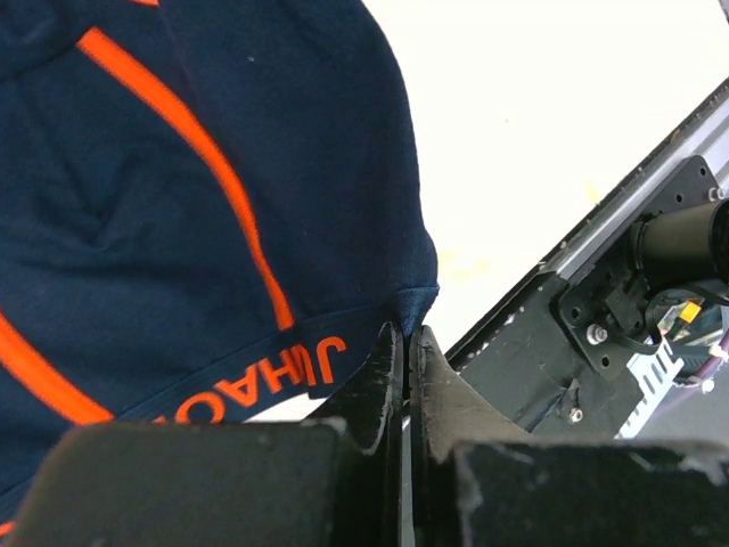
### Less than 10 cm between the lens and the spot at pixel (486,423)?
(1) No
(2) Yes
2

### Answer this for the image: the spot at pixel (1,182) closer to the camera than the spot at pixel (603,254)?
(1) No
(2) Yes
2

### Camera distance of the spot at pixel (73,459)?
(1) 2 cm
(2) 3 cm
2

